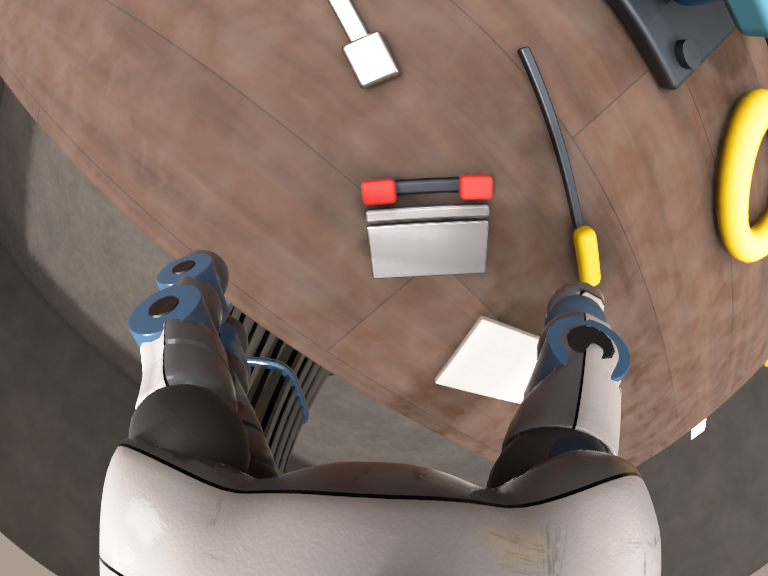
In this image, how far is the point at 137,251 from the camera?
115.6cm

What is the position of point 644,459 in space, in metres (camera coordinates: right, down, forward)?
(0.624, 0.411, 0.481)

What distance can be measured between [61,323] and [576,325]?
9.377 ft

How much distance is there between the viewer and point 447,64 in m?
0.161

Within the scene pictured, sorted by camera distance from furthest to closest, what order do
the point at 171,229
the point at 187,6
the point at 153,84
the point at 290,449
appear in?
1. the point at 290,449
2. the point at 171,229
3. the point at 153,84
4. the point at 187,6

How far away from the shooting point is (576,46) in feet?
0.460

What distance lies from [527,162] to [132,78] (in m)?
0.321

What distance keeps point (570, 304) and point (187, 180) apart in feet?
0.871

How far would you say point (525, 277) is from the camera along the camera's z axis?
24.2 cm

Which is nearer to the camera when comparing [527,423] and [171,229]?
[527,423]

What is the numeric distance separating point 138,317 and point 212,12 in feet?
0.731

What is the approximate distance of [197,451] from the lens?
4.0 centimetres

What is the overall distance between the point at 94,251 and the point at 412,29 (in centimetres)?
187.4

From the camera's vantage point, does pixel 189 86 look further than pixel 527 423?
Yes

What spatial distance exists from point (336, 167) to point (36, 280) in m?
2.845

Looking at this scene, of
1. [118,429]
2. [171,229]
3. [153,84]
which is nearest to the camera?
[153,84]

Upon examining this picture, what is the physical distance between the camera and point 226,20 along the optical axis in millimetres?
141

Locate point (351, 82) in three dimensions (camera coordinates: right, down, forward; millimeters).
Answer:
(-21, -132, 170)

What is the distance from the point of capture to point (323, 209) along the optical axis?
22.0cm

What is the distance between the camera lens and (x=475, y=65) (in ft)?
0.523

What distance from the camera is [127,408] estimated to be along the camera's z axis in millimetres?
1584

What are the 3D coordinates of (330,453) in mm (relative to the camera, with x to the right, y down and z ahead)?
(-376, 1163, 1964)

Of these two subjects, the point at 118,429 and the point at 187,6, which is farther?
the point at 118,429
